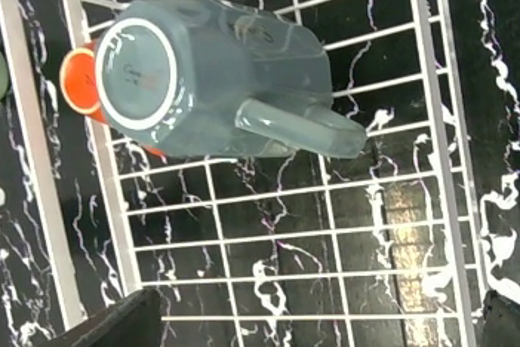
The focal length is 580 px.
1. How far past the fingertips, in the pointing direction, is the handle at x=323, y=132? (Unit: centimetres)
Looks like 13.5 cm.
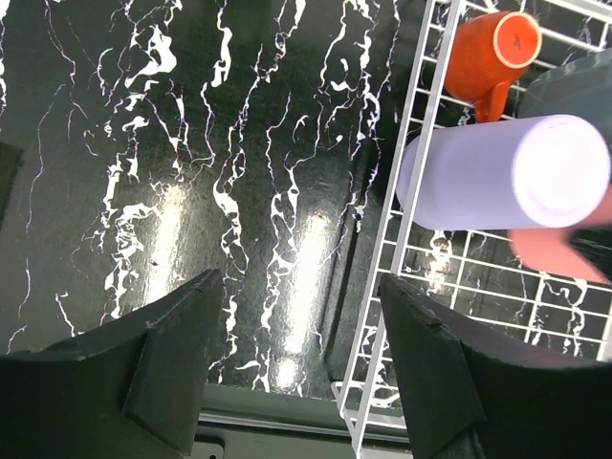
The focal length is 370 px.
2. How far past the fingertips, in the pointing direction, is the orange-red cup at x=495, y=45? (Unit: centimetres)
Looks like 18.8 cm.
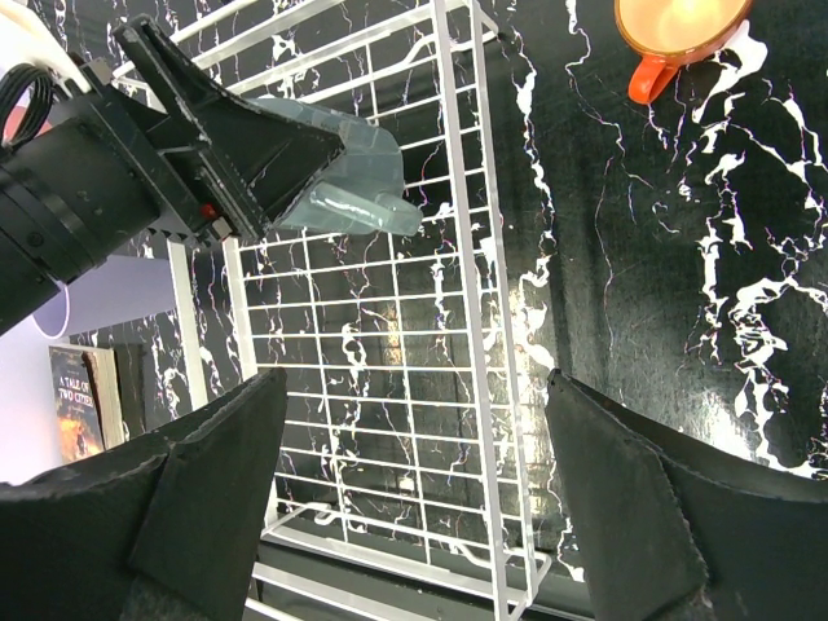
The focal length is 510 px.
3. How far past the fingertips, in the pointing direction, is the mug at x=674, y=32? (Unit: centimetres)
Looks like 19.2 cm.
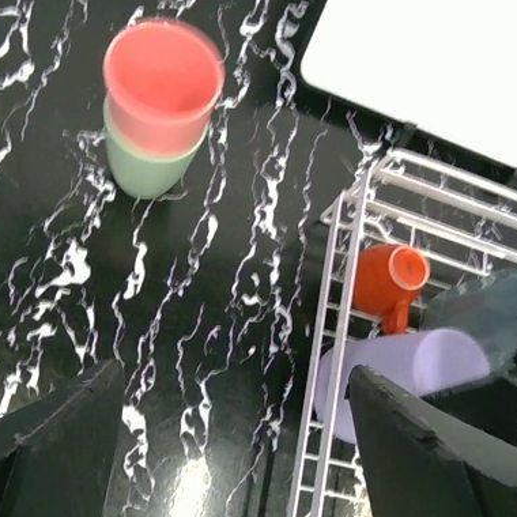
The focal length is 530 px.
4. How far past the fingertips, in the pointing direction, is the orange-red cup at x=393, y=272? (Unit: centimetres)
Looks like 22.1 cm.
